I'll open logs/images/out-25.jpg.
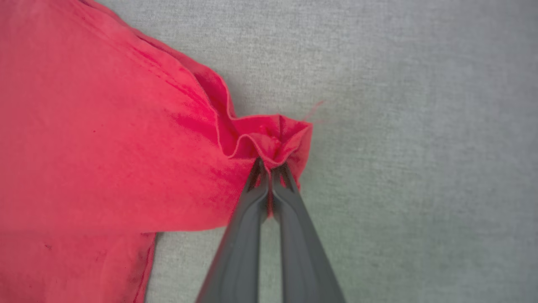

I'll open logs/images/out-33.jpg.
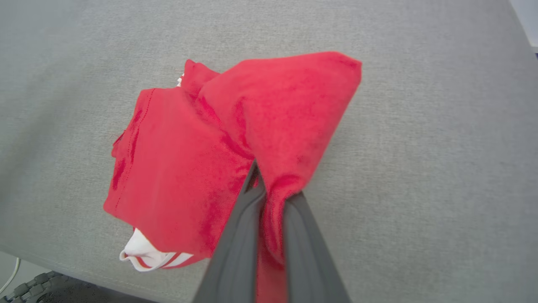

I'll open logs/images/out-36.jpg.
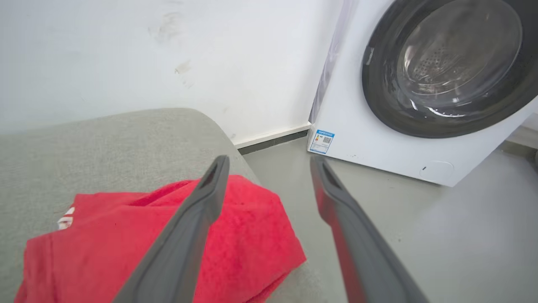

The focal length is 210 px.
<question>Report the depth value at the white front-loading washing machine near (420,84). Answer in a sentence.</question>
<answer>It's 24.2 inches away.</answer>
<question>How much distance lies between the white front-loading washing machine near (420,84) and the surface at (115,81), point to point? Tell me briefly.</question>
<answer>Roughly 32.7 inches.</answer>
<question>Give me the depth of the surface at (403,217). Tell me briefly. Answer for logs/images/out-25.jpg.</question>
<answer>4.5 inches, roughly.</answer>
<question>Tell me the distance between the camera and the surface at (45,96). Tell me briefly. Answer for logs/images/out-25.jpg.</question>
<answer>Looks like 5.2 inches.</answer>
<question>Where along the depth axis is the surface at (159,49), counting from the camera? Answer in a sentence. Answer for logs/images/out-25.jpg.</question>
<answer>That's 5.0 inches.</answer>
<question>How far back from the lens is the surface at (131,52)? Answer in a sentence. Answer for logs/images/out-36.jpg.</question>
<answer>The depth is 17.3 inches.</answer>
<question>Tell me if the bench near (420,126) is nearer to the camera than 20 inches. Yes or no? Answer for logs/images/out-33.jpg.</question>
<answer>yes</answer>
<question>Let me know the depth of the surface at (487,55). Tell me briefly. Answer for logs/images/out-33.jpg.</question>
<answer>Looks like 8.7 inches.</answer>
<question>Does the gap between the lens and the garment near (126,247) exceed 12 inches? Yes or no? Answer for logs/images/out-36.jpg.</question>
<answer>no</answer>
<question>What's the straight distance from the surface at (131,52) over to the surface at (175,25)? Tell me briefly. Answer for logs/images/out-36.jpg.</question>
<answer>roughly 4.5 inches</answer>
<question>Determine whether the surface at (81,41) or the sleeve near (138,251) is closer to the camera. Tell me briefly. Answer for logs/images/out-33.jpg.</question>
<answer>The sleeve near (138,251), by the look of it.</answer>
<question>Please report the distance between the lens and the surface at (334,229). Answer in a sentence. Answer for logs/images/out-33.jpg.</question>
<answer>It's about 7.2 inches away.</answer>
